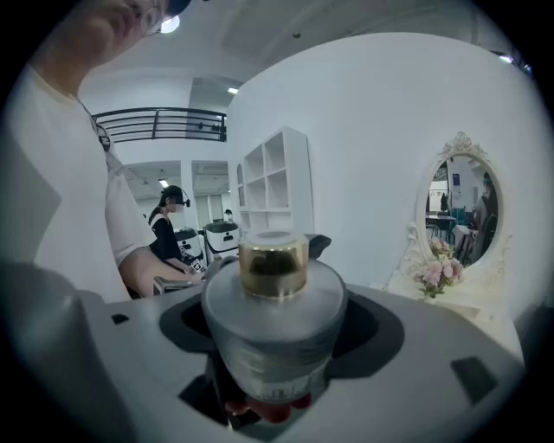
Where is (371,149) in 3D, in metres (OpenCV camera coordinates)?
(0.576, -0.426, 0.631)

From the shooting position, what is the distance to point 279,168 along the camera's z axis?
1121 mm

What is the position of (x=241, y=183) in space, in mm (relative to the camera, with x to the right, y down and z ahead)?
(-423, -429, 1506)

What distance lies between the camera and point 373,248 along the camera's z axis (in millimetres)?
711

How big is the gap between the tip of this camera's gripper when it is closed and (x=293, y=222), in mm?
840

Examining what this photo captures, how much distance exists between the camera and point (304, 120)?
3.204ft

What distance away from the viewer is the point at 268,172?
1094 millimetres

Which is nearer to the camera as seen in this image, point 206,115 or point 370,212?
point 370,212

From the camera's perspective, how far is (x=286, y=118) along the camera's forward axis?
1.134m

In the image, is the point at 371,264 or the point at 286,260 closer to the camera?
the point at 286,260

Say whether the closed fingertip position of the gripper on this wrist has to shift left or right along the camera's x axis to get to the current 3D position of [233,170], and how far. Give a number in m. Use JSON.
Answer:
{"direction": "left", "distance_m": 0.822}

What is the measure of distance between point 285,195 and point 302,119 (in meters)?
0.714

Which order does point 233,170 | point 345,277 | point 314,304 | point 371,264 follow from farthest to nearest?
1. point 233,170
2. point 345,277
3. point 371,264
4. point 314,304

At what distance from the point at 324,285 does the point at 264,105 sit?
200.3cm

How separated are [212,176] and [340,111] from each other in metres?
4.126

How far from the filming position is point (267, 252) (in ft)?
0.225

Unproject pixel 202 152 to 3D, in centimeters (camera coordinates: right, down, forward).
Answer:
(-152.8, -139.6, 234.1)

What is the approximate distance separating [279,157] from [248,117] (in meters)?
1.313

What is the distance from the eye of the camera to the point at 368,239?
2.409ft

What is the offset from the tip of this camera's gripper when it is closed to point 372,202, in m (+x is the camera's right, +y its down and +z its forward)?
(0.593, -0.161, 0.583)

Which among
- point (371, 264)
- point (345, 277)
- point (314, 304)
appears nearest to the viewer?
point (314, 304)

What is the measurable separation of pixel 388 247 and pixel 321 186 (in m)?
0.631

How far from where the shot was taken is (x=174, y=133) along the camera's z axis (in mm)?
2055

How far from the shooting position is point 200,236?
2.190 m

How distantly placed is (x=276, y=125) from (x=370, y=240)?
1423 millimetres

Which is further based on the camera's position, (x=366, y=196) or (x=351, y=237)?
(x=351, y=237)

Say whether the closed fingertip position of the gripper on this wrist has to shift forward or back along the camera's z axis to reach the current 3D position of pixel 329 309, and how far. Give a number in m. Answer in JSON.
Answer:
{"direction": "back", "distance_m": 0.043}
